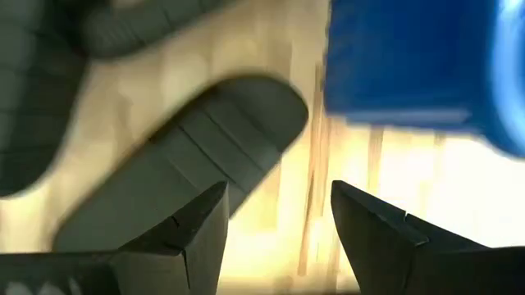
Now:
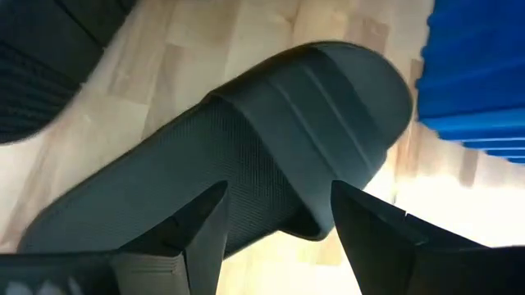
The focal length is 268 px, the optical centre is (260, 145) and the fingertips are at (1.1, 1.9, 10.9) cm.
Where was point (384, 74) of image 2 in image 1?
[281, 94]
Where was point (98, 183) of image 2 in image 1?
[98, 197]
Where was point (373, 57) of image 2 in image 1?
[270, 83]
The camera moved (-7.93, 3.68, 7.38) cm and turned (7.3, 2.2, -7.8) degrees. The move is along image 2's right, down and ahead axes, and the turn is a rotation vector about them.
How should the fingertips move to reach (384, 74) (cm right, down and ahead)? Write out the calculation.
Same point in image 1: (281, 94)
Lens distortion: small
With the camera's turn undone = (281, 94) rotated by (-7.3, -2.2, 7.8) degrees = (275, 131)
Disparity in x = 275 − 384 = -109 px
Pixels from centre = 275 − 260 = 15 px
Depth = (focal length × move right − pixels from centre × move ahead) ÷ disparity = (268 × (-7.93) − 15 × 7.38) ÷ (-109) = (-2125.24 − 110.7) ÷ (-109) = -2235.94 ÷ (-109) = 20.5 cm
Right of the camera = (x − centre x) × depth ÷ focal length = (384 − 260) × 20.5 ÷ 268 = 9.5 cm
Down from the camera = (y − centre y) × depth ÷ focal length = (74 − 145) × 20.5 ÷ 268 = -5.4 cm
From the fingertips = (right, down, depth) − fingertips = (9.5, -5.4, 20.5) − (1.1, 1.9, 10.9) = (8.4, -7.3, 9.6) cm
Between the fingers? no
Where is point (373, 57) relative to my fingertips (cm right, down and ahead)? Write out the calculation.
Same point in image 1: (270, 83)
Lens distortion: small
With the camera's turn undone = (270, 83) rotated by (-7.3, -2.2, 7.8) degrees = (265, 119)
Disparity in x = 265 − 373 = -108 px
Pixels from centre = 265 − 260 = 5 px
Depth = (focal length × move right − pixels from centre × move ahead) ÷ disparity = (268 × (-7.93) − 5 × 7.38) ÷ (-108) = (-2125.24 − 36.9) ÷ (-108) = -2162.14 ÷ (-108) = 20.0 cm
Right of the camera = (x − centre x) × depth ÷ focal length = (373 − 260) × 20.0 ÷ 268 = 8.4 cm
Down from the camera = (y − centre y) × depth ÷ focal length = (57 − 145) × 20.0 ÷ 268 = -6.6 cm
From the fingertips = (right, down, depth) − fingertips = (8.4, -6.6, 20.0) − (1.1, 1.9, 10.9) = (7.3, -8.5, 9.1) cm
Between the fingers? no
